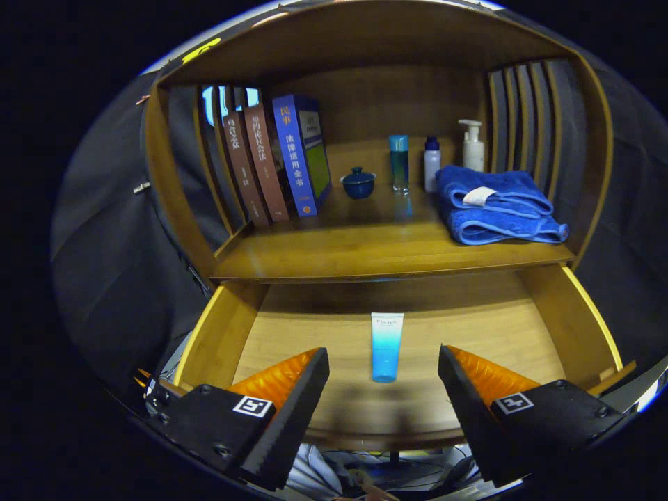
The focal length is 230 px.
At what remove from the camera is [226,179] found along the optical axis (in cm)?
36.5

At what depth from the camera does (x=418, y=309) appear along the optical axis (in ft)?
1.021

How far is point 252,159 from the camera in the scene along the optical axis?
0.364m

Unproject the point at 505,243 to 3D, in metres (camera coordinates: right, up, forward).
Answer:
(0.217, 0.013, 0.232)

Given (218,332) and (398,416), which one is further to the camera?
(218,332)

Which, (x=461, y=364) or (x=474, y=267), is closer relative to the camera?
(x=461, y=364)

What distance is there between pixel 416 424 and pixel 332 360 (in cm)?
14.8

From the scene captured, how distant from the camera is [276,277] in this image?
27.3cm

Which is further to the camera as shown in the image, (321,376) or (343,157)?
(343,157)

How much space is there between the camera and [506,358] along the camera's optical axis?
0.643 feet

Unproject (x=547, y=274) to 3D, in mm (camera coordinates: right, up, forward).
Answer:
(305, -37, 219)

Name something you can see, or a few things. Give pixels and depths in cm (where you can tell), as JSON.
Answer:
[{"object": "countertop", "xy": [365, 254], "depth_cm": 28.0}, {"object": "wooden cabinet", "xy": [173, 180]}, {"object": "tall teal bottle", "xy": [399, 162], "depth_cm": 40.6}, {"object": "single blue-and-white tube", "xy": [386, 346], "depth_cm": 26.8}, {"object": "blue cap", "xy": [431, 144], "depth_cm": 37.1}, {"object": "white pump bottle", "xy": [472, 145], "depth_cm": 34.4}]

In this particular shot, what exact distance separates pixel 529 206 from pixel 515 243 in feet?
0.220

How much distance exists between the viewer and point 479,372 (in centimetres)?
8.4

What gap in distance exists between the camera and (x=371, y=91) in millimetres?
392

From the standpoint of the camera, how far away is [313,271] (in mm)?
271

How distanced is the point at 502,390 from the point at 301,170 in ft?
1.360

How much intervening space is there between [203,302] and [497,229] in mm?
1481
